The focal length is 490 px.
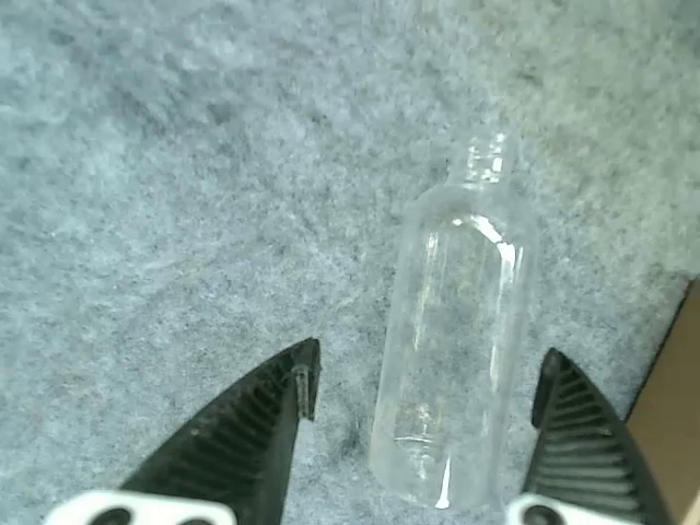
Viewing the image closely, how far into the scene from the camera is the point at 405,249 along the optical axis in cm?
17.4

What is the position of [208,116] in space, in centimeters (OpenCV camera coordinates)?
(-5.0, -4.8, 16.0)

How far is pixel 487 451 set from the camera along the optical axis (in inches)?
7.47

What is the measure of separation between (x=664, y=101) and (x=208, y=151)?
16.1 cm

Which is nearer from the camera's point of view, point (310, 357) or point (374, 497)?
point (310, 357)

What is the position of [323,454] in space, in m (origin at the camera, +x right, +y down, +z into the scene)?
(-0.015, 0.071, 0.183)

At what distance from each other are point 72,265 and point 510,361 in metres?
0.156

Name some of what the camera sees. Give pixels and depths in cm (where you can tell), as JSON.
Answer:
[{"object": "clear bottle", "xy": [459, 327]}, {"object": "box", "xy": [684, 394], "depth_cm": 17.3}]

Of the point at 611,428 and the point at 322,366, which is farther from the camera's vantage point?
the point at 322,366

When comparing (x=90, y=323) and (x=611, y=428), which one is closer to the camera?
(x=611, y=428)

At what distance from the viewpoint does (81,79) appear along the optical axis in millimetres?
154

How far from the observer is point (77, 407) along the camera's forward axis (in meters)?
0.170

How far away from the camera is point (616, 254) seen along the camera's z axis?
18.4 cm

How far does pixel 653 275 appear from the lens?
0.613ft

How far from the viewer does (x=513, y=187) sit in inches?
6.92

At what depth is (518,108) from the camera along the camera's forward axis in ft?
0.564

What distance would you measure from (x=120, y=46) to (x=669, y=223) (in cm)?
20.0

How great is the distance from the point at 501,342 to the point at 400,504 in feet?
0.239
